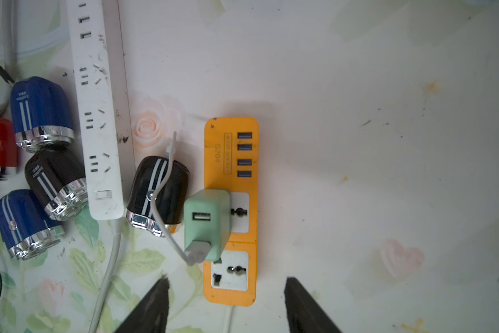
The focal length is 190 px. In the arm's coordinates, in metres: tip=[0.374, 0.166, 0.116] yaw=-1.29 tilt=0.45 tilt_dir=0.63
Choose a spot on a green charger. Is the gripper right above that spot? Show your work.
Green charger: at (207, 223)
Spot straight below the gripper: (242, 233)
Offset right in the image ≈ -0.019 m
Offset up in the image ≈ 0.020 m
Image right, in the arm's axes = (cos(yaw), sin(yaw)) = (cos(-1.29), sin(-1.29)) = (0.277, -0.961)
Image up, in the arm's axes = (-sin(yaw), cos(yaw)) = (0.961, 0.277)
Move = offset right * image right + offset up * image up = -0.019 * (0.277, -0.961) + 0.020 * (0.961, 0.277) = (0.014, 0.024) m
New position = tip + move = (0.374, 0.166) + (0.014, 0.024) = (0.388, 0.190) m
Distance to move = sqrt(0.014^2 + 0.024^2) = 0.028 m
Lined up (within 0.02 m)? 0.028 >= 0.02, so no
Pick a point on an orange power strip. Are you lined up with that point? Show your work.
Orange power strip: at (231, 146)
Spot straight below the gripper: (242, 233)
Offset right in the image ≈ -0.010 m
Offset up in the image ≈ 0.073 m
Image right, in the arm's axes = (cos(yaw), sin(yaw)) = (cos(-1.29), sin(-1.29)) = (0.277, -0.961)
Image up, in the arm's axes = (-sin(yaw), cos(yaw)) = (0.961, 0.277)
Move = offset right * image right + offset up * image up = -0.010 * (0.277, -0.961) + 0.073 * (0.961, 0.277) = (0.067, 0.030) m
New position = tip + move = (0.374, 0.166) + (0.067, 0.030) = (0.441, 0.196) m
Distance to move = sqrt(0.067^2 + 0.030^2) = 0.073 m
Lined up (within 0.02 m)? 0.073 >= 0.02, so no
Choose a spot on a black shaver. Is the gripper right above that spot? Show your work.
Black shaver: at (172, 195)
Spot straight below the gripper: (242, 233)
Offset right in the image ≈ -0.067 m
Offset up in the image ≈ 0.030 m
Image right, in the arm's axes = (cos(yaw), sin(yaw)) = (cos(-1.29), sin(-1.29)) = (0.277, -0.961)
Image up, in the arm's axes = (-sin(yaw), cos(yaw)) = (0.961, 0.277)
Move = offset right * image right + offset up * image up = -0.067 * (0.277, -0.961) + 0.030 * (0.961, 0.277) = (0.010, 0.073) m
New position = tip + move = (0.374, 0.166) + (0.010, 0.073) = (0.384, 0.239) m
Distance to move = sqrt(0.010^2 + 0.073^2) = 0.074 m
Lined up (within 0.02 m)? 0.074 >= 0.02, so no
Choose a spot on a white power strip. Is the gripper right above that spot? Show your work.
White power strip: at (98, 118)
Spot straight below the gripper: (242, 233)
Offset right in the image ≈ -0.149 m
Offset up in the image ≈ 0.101 m
Image right, in the arm's axes = (cos(yaw), sin(yaw)) = (cos(-1.29), sin(-1.29)) = (0.277, -0.961)
Image up, in the arm's axes = (-sin(yaw), cos(yaw)) = (0.961, 0.277)
Move = offset right * image right + offset up * image up = -0.149 * (0.277, -0.961) + 0.101 * (0.961, 0.277) = (0.056, 0.171) m
New position = tip + move = (0.374, 0.166) + (0.056, 0.171) = (0.430, 0.337) m
Distance to move = sqrt(0.056^2 + 0.171^2) = 0.180 m
Lined up (within 0.02 m)? 0.180 >= 0.02, so no
